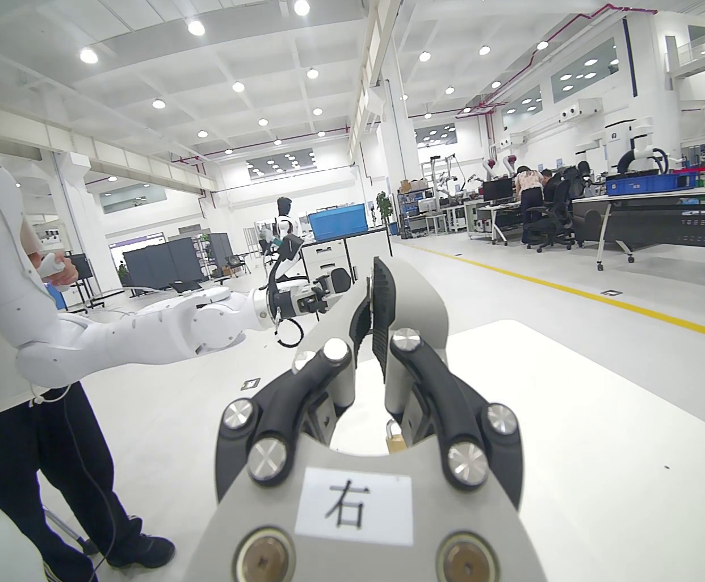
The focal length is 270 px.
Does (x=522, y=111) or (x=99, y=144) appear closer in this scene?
(x=99, y=144)

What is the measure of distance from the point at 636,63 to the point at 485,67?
2295mm

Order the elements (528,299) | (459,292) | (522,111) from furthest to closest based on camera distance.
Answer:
1. (522,111)
2. (459,292)
3. (528,299)

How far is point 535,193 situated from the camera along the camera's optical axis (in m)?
3.358

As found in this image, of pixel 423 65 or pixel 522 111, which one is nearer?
pixel 423 65

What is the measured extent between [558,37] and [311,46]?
407.3 cm

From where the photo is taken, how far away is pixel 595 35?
363.0 cm

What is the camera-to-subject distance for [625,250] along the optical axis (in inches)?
94.31

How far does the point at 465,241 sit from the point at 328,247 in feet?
11.505

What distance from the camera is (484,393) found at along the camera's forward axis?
42.7 cm

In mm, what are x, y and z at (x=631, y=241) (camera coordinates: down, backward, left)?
(-487, -2487, -2794)

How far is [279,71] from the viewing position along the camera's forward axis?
12.726 feet

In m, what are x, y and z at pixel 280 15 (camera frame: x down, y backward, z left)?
(-3.161, -2.759, 0.829)

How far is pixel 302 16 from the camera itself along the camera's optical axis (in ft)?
9.226

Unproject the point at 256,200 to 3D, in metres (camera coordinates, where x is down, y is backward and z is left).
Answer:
(-1.959, -5.659, 2.022)

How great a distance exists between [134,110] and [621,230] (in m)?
6.765

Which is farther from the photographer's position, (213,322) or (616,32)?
(616,32)

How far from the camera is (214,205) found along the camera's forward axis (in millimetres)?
5736

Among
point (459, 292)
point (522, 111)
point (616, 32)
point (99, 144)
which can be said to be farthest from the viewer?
point (522, 111)

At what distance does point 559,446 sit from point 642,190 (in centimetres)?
298.7

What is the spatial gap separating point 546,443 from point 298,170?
6.328m

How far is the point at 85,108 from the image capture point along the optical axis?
3515 mm

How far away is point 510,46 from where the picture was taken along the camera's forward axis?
4.020m
